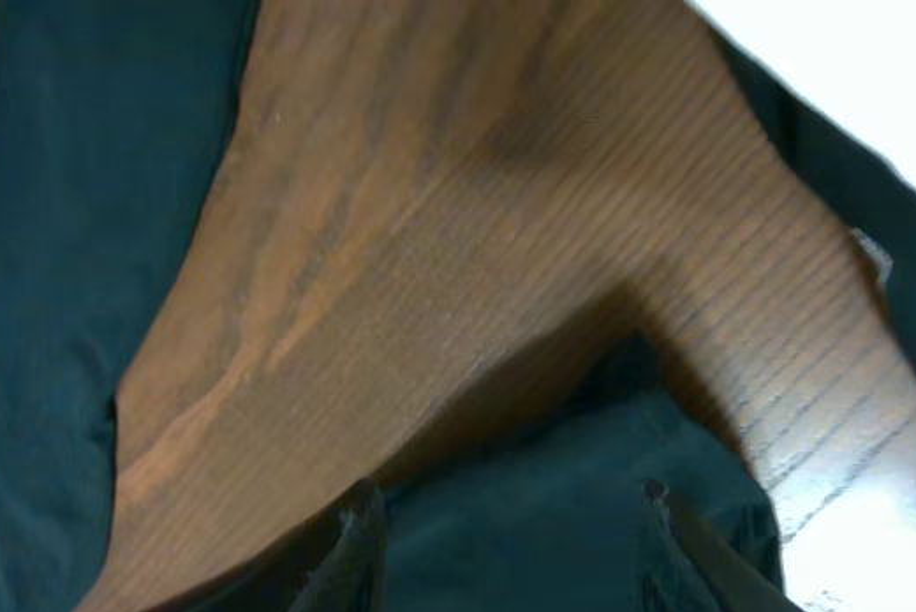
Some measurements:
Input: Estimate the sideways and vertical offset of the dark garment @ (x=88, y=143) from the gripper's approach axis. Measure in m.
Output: left: 0.169 metres, up: 0.040 metres
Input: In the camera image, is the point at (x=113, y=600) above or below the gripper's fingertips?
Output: below
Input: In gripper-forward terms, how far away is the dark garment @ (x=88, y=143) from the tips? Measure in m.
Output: 0.161 metres
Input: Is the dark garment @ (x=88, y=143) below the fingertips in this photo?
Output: no
